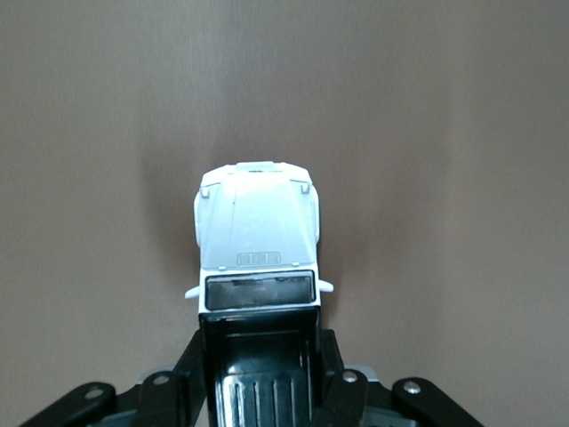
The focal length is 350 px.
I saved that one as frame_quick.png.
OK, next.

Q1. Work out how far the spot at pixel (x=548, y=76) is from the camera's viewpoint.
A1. Roughly 16.3 cm.

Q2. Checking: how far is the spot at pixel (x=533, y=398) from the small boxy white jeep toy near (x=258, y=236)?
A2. Roughly 18.0 cm.

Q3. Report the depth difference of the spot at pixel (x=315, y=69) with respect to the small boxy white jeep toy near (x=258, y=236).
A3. Roughly 2.3 cm.

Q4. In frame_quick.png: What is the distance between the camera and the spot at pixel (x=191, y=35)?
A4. Roughly 15.0 cm.

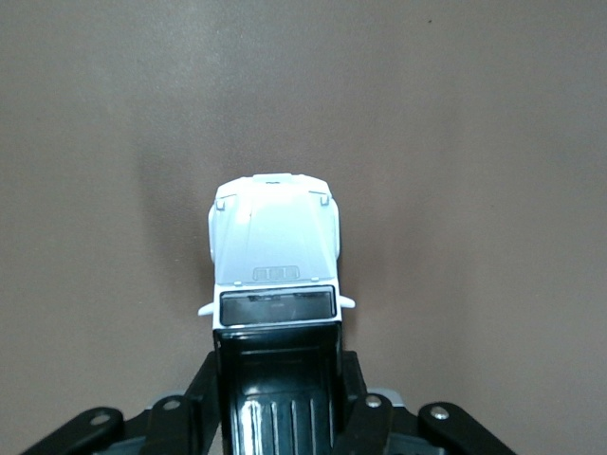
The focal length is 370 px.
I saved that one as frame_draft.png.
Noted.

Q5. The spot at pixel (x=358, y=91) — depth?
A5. Roughly 16.4 cm.

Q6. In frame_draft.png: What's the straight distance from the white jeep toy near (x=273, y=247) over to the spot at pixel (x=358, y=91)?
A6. Roughly 8.3 cm.

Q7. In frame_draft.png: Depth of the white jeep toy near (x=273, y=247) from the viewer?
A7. Roughly 13.4 cm.

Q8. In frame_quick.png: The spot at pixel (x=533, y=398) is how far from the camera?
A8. Roughly 18.7 cm.

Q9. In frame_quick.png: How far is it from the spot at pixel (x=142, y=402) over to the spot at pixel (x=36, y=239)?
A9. Roughly 10.4 cm.

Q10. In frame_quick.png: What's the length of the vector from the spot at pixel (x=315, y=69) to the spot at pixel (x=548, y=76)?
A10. Roughly 11.2 cm.

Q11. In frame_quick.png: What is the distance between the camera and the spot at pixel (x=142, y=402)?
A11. Roughly 10.0 cm.

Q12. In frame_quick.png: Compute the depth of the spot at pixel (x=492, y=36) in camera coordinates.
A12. Roughly 15.8 cm.

